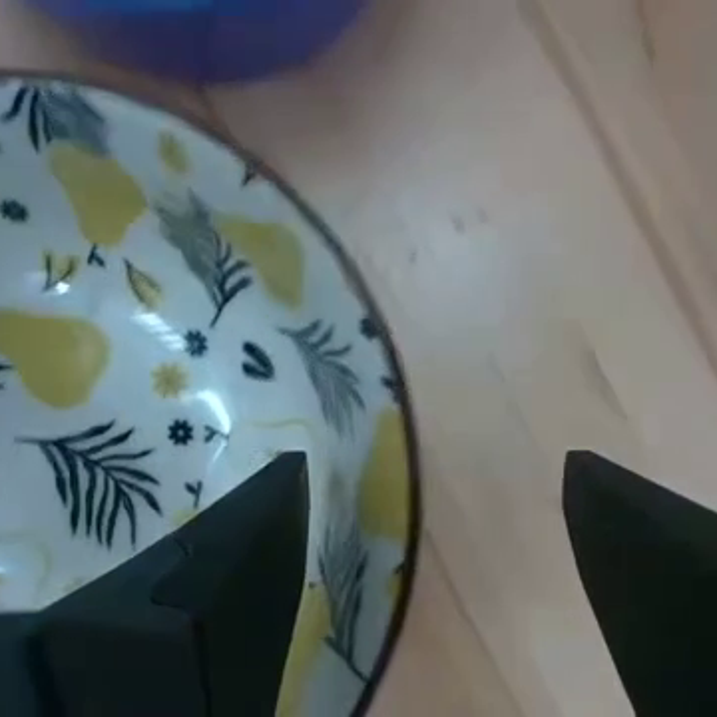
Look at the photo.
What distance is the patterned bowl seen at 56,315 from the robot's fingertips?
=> 8.0cm
